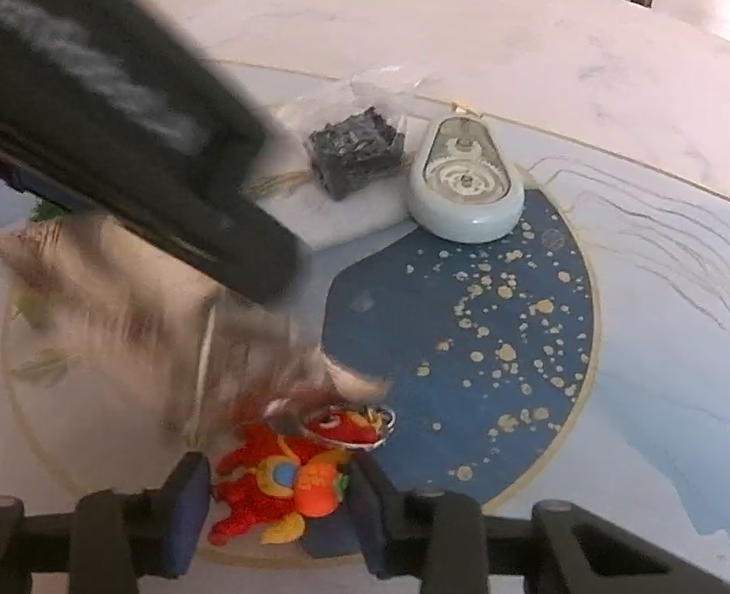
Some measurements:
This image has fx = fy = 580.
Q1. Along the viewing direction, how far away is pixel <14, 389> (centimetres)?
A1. ~19.0 centimetres

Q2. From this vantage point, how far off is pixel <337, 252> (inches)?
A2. ~9.3 inches

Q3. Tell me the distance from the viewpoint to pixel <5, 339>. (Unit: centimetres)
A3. ~20.5 centimetres

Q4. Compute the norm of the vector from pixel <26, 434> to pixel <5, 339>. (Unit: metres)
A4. ~0.049 metres

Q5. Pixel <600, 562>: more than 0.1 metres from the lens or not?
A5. No

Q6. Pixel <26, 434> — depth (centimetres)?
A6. ~17.8 centimetres

